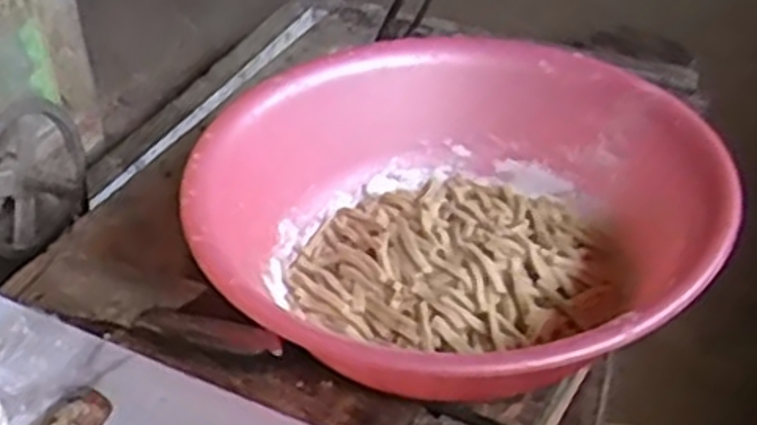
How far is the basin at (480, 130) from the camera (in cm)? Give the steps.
Endpoints: (178, 210), (744, 210)
Physical span ≈ 45.3 cm
Span in the image = 744 − 178 = 566 px
Focal length ≈ 950 px
Distance from the camera = focal length × physical span / span in the image = 950 × 45.3 / 566 = 76.0 cm
